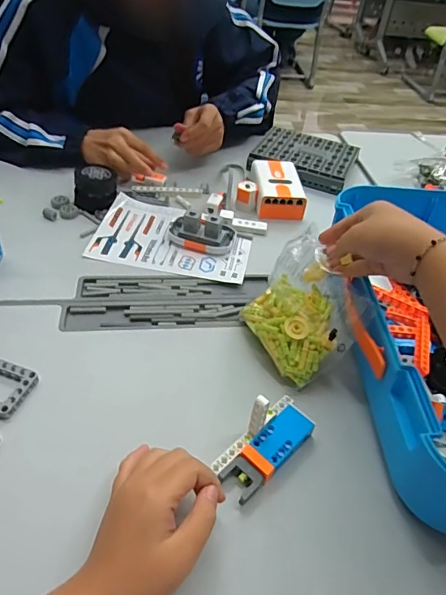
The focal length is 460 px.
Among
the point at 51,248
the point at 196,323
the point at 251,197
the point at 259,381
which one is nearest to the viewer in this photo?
the point at 259,381

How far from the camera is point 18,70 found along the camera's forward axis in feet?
2.29

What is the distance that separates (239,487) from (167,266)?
29.8cm

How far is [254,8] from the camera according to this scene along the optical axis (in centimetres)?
229.1

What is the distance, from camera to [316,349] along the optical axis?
1.483 ft

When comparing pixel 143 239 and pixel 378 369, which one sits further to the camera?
pixel 143 239

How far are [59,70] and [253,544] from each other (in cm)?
72.7

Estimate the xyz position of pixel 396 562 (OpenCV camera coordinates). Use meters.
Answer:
(0.137, 0.209, 0.362)

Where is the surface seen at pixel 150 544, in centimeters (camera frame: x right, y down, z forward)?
(-4.7, 16.0, 29.7)

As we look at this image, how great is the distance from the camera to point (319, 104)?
264.8 centimetres

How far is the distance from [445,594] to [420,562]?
0.081ft

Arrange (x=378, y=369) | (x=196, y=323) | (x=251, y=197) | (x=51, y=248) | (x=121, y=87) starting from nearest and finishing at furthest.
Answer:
1. (x=378, y=369)
2. (x=196, y=323)
3. (x=51, y=248)
4. (x=251, y=197)
5. (x=121, y=87)

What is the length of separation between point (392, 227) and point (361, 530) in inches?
9.87

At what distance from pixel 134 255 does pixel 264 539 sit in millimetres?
371

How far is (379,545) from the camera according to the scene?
1.217 ft

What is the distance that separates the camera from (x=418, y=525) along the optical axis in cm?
37.9

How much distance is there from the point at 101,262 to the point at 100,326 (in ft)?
0.35

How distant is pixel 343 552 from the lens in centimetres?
36.8

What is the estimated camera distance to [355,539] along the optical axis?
37.4 centimetres

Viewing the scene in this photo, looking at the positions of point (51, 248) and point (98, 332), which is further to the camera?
point (51, 248)

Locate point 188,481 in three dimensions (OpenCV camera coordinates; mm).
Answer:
(-25, 132, 328)

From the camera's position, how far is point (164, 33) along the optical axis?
785 millimetres

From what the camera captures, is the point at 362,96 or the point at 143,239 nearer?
the point at 143,239
